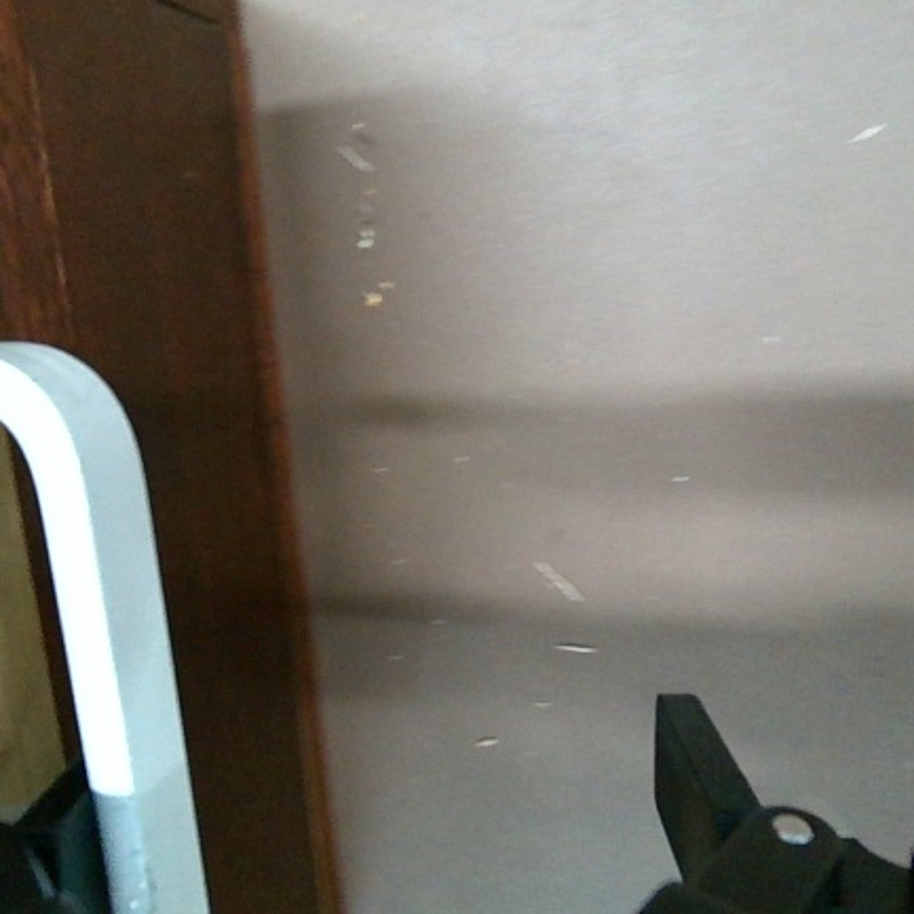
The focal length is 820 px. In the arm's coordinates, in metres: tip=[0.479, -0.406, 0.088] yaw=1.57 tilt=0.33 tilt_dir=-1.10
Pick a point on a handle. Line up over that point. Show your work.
Handle: pixel (83, 600)
Going straight down, the gripper lands at: (526, 545)
Error right in the image ~ -0.022 m
Error up in the image ~ 0.052 m, after correcting for the viewing angle (in raw pixels, the point is below the landing spot)
Image right, in the arm's axes = (cos(yaw), sin(yaw)) = (cos(1.57), sin(1.57)) = (0.001, 1.000)
Image up, in the arm's axes = (-sin(yaw), cos(yaw)) = (-1.000, 0.001)
Move = error right * image right + error up * image up = -0.022 * (0.001, 1.000) + 0.052 * (-1.000, 0.001) = (-0.052, -0.022) m
Goal = tip + move = (0.479, -0.406) + (-0.052, -0.022) = (0.427, -0.428) m
Length of the move = sqrt((-0.052)**2 + (-0.022)**2) = 0.056 m
Lined up already (within 0.02 m)? 0.056 >= 0.02, so no
